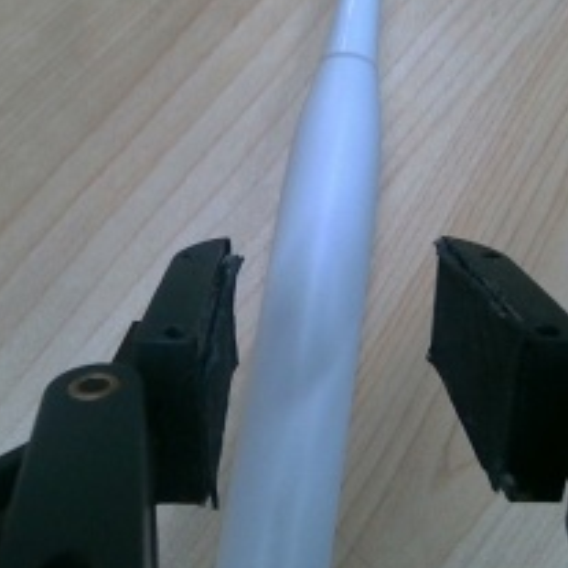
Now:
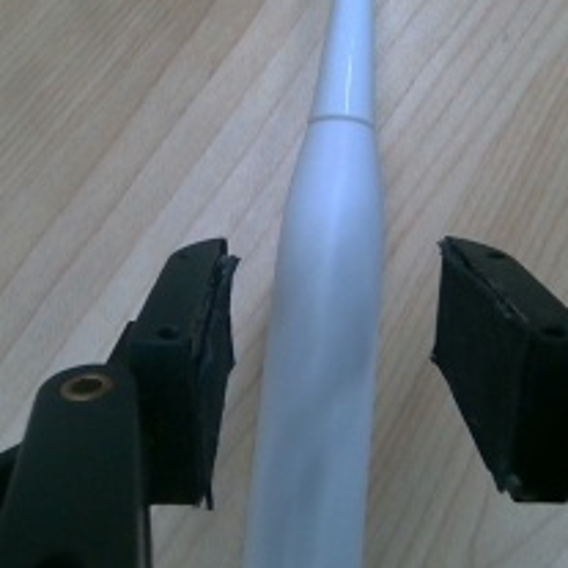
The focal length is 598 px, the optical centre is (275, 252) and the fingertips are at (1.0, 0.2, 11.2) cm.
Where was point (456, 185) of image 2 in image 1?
[446, 130]
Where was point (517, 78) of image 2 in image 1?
[502, 46]
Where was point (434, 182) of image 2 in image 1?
[425, 128]
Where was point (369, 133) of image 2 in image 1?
[372, 71]
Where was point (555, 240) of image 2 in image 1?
[530, 185]
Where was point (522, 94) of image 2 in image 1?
[507, 60]
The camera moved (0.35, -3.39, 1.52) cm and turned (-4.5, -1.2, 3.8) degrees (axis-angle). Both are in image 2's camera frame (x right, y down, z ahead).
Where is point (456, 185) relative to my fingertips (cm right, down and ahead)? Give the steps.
Match in image 1: (446, 130)
Lens distortion: small
Corrected for the turn = (446, 130) rotated by (4.5, 1.2, -3.8) degrees = (453, 67)
Parallax in y = 67 - 185 = -118 px
Pixels from centre = 67 - 252 = -185 px
Depth = (focal length · move down - pixels from centre · move ahead) / parallax = (598 · (-3.39) - (-185) · 1.52) / (-118) = (-2027.22 - (-281.2)) / (-118) = -1746.02 / (-118) = 14.8 cm
Right of the camera = (x - centre x) · depth / focal length = (456 - 275) · 14.8 / 598 = 4.5 cm
Down from the camera = (y - centre y) · depth / focal length = (185 - 252) · 14.8 / 598 = -1.7 cm
Offset = (right, down, depth) - fingertips = (4.5, -1.7, 14.8) - (1.0, 0.2, 11.2) = (3.5, -1.9, 3.6) cm
Between the fingers? no
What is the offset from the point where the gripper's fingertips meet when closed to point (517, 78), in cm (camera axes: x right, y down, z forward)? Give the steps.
Match in image 1: (502, 46)
Lens distortion: small
Corrected for the turn = (502, 46) rotated by (4.5, 1.2, -3.8) degrees = (508, -26)
Parallax in y = -26 - 78 = -104 px
Pixels from centre = -26 - 252 = -278 px
Depth = (focal length · move down - pixels from centre · move ahead) / parallax = (598 · (-3.39) - (-278) · 1.52) / (-104) = (-2027.22 - (-422.56)) / (-104) = -1604.66 / (-104) = 15.4 cm
Right of the camera = (x - centre x) · depth / focal length = (517 - 275) · 15.4 / 598 = 6.2 cm
Down from the camera = (y - centre y) · depth / focal length = (78 - 252) · 15.4 / 598 = -4.5 cm
Offset = (right, down, depth) - fingertips = (6.2, -4.5, 15.4) - (1.0, 0.2, 11.2) = (5.2, -4.7, 4.2) cm
Between the fingers? no
